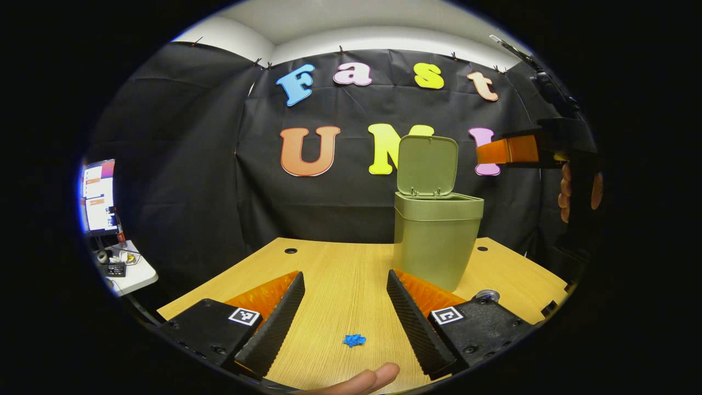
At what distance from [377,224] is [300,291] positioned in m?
0.660

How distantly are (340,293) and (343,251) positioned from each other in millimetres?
253

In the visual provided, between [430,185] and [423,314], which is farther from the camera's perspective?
[430,185]

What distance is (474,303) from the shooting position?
6.5cm

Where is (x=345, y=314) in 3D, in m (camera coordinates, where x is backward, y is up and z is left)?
(-0.305, -0.270, 0.008)

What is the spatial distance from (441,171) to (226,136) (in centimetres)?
96.4

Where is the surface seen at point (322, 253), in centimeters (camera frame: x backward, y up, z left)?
(-60.5, -20.9, 9.5)

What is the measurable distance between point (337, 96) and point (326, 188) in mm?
548

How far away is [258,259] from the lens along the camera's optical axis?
0.523 meters

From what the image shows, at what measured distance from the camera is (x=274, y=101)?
749 millimetres

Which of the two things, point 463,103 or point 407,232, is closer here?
point 407,232

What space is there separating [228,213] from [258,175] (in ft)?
0.892

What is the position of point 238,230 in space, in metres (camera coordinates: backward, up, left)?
(-0.797, -0.170, 0.590)

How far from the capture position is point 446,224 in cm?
29.8

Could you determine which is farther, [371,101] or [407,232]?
[371,101]

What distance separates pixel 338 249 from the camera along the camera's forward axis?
641 mm

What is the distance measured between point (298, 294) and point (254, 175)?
81.3 cm

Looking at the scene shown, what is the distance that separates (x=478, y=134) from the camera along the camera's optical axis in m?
0.669

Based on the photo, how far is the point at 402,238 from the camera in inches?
13.51

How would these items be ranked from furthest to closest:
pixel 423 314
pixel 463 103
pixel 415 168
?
1. pixel 463 103
2. pixel 415 168
3. pixel 423 314

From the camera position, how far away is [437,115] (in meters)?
0.723

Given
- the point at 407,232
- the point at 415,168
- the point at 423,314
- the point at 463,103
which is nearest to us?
the point at 423,314

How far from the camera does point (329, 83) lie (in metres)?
0.734
